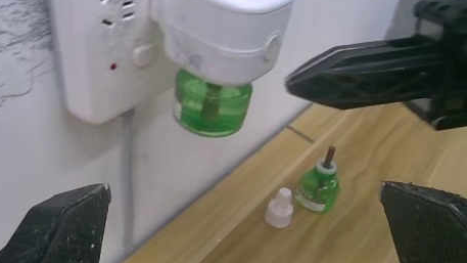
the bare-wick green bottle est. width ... 3.7 centimeters
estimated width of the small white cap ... 2.6 centimeters
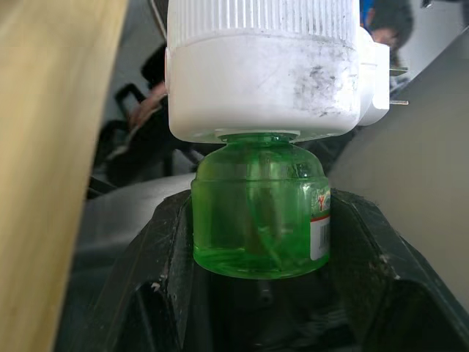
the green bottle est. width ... 3.8 centimeters
